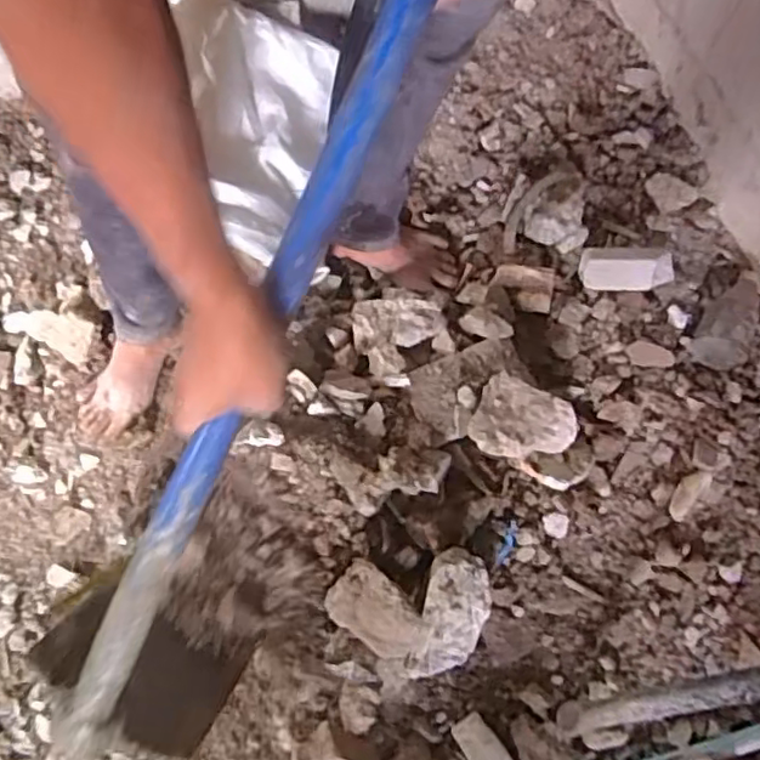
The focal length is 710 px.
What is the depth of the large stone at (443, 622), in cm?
80.7
